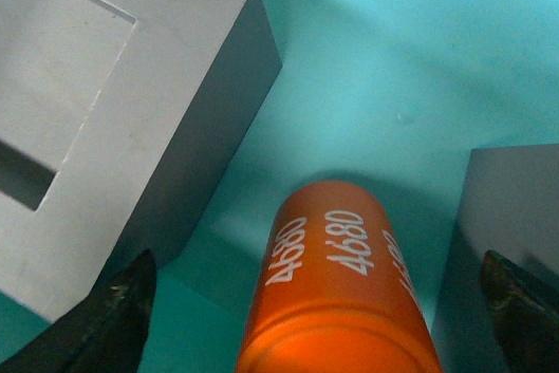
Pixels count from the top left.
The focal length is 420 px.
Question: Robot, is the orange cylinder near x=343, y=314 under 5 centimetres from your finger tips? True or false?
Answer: True.

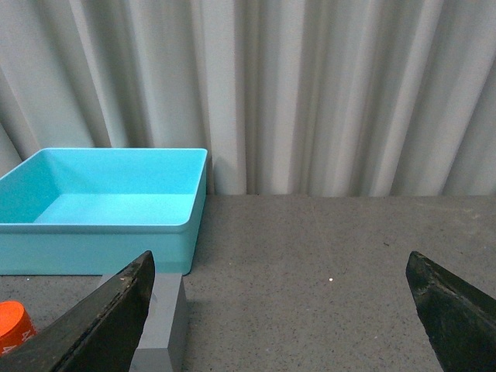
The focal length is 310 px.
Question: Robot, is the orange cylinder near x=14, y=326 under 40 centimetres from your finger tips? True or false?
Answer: True.

